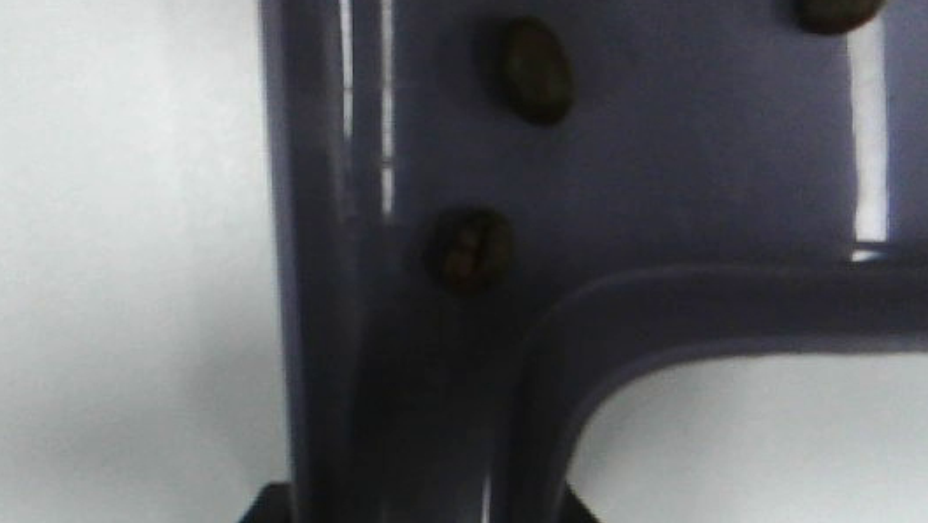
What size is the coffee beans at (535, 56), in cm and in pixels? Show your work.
Physical size ≈ 1.1 cm
Edges: (535, 20), (535, 121)
Size in pixels = 121 - 20 = 101 px
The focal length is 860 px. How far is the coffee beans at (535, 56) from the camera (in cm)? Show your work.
Distance from the camera = focal length × physical size / size in pixels = 860 × 1.1 / 101 = 9.4 cm
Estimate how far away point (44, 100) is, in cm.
12.1
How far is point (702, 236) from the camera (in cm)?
11.1
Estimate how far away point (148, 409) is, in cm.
13.7
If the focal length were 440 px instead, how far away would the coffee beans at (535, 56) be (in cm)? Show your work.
Distance from the camera = focal length × physical size / size in pixels = 440 × 1.1 / 101 = 4.8 cm
